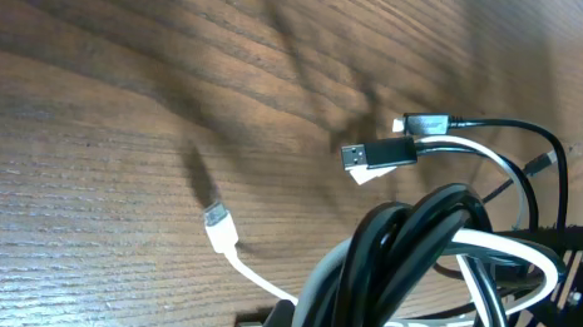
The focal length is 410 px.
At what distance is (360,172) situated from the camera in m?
0.23

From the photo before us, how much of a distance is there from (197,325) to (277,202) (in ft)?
0.22

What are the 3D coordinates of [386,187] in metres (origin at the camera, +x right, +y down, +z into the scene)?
(0.061, 0.015, 0.256)

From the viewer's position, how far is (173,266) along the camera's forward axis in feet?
0.58

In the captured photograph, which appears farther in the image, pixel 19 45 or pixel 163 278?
pixel 163 278

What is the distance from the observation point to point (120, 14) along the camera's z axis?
0.510 ft

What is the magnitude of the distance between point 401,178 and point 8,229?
20.8 centimetres

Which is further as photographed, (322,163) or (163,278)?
(322,163)

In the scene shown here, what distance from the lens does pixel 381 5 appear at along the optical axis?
0.779 feet

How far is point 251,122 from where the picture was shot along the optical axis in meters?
0.19

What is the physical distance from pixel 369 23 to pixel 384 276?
182 mm

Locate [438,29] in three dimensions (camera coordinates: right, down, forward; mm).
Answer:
(100, -91, 273)

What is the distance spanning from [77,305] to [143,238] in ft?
0.11

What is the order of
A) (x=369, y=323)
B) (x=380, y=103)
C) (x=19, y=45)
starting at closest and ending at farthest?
(x=369, y=323), (x=19, y=45), (x=380, y=103)

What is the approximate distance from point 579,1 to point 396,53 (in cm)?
31.8

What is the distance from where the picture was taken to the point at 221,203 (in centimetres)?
18.7

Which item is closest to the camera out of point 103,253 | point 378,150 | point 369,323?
point 369,323

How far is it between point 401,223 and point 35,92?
0.417 ft

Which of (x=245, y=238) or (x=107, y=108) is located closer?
(x=107, y=108)

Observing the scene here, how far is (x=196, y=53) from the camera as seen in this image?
17.4 centimetres

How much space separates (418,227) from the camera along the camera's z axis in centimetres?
9.2

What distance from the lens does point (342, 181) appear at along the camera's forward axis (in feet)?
0.76

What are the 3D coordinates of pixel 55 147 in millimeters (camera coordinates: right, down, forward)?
(-82, -6, 147)
